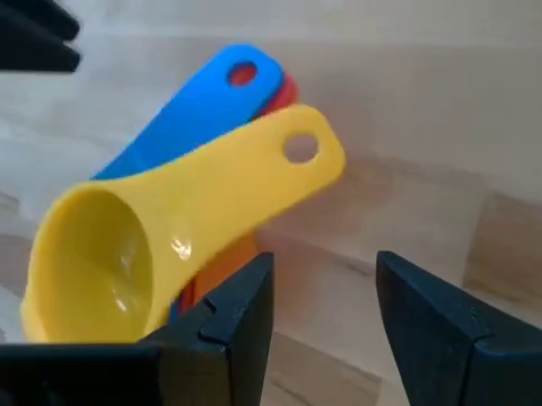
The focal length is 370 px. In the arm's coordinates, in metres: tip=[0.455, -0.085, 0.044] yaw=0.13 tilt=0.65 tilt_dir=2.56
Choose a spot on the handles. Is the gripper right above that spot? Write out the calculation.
Handles: at (278, 167)
Where the gripper would land: (379, 254)
Error right in the picture ≈ -0.015 m
Error up in the picture ≈ 0.030 m
Picture right, in the arm's axes = (cos(yaw), sin(yaw)) = (cos(0.13), sin(0.13)) = (0.992, 0.130)
Picture up, in the arm's axes = (-sin(yaw), cos(yaw)) = (-0.130, 0.992)
Move = error right × picture right + error up × picture up = -0.015 × (0.992, 0.130) + 0.030 × (-0.130, 0.992) = (-0.019, 0.028) m
Target = tip + move = (0.455, -0.085) + (-0.019, 0.028) = (0.436, -0.057) m
Length of the move = √((-0.019)² + 0.028²) = 0.034 m
Lined up (within 0.02 m)? 0.034 ≥ 0.02, so no
